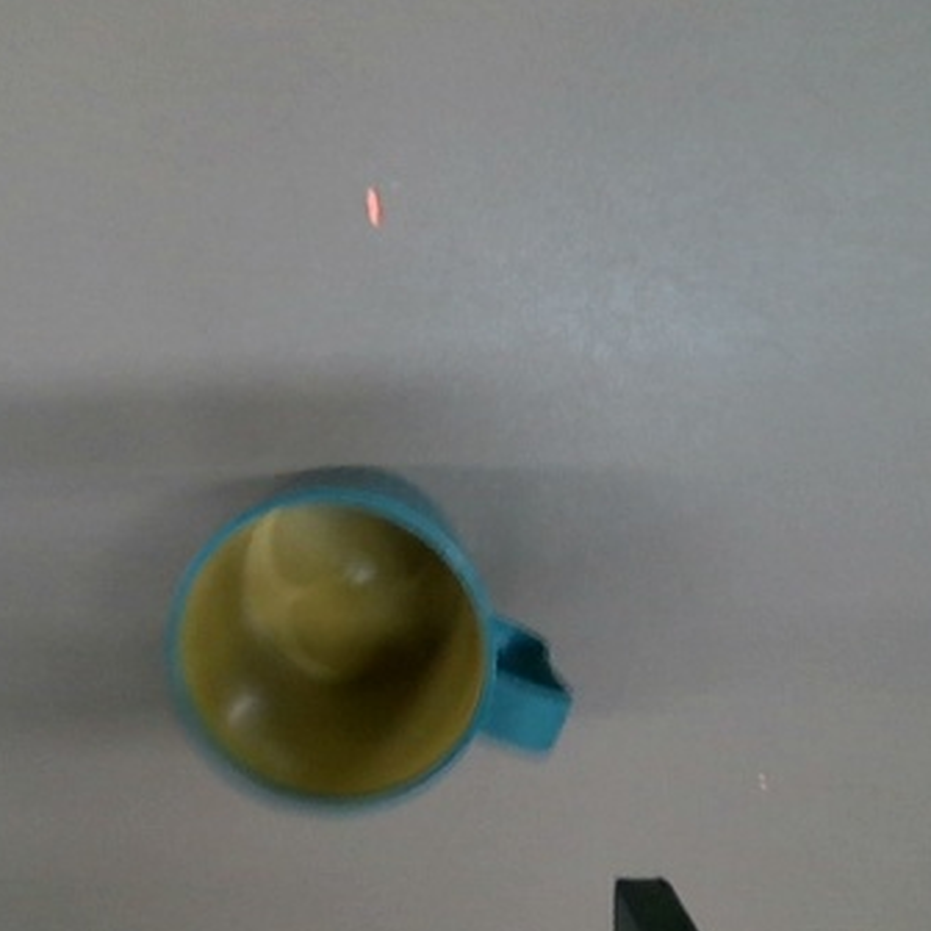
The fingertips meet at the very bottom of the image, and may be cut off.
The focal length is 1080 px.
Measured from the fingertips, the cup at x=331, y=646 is 0.195 m away.
